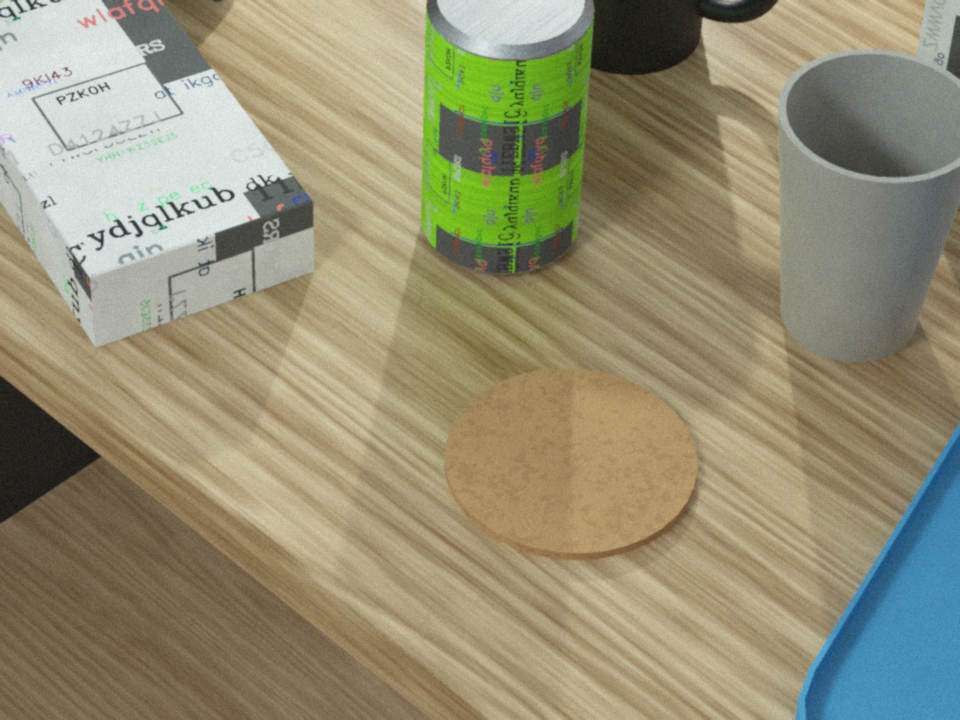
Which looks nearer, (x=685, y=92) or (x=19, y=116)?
(x=19, y=116)

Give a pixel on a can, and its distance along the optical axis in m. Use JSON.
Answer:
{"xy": [504, 130], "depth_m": 1.179}

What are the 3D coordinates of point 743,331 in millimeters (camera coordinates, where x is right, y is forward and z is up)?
(107, 1220, 12)

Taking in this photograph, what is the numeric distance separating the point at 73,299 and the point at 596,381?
0.21 metres

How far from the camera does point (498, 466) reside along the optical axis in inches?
45.57

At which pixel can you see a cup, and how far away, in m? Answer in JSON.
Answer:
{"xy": [860, 222], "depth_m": 1.145}

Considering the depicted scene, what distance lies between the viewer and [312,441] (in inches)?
46.03

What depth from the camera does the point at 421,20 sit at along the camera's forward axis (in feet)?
4.45

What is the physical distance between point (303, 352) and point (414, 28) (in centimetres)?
21.3

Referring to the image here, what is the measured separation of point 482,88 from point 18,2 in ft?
0.79

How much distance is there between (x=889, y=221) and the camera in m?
1.14

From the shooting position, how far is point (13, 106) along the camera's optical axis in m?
1.24

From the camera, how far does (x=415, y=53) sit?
4.396 feet

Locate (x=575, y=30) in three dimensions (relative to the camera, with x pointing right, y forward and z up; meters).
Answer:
(0.037, 1.163, 0.128)

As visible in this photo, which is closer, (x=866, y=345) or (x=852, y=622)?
(x=852, y=622)

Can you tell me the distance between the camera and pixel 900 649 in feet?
3.61

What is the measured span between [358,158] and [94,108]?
11.8 centimetres

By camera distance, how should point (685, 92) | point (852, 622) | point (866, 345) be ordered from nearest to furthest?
point (852, 622) < point (866, 345) < point (685, 92)

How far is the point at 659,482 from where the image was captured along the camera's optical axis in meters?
1.15
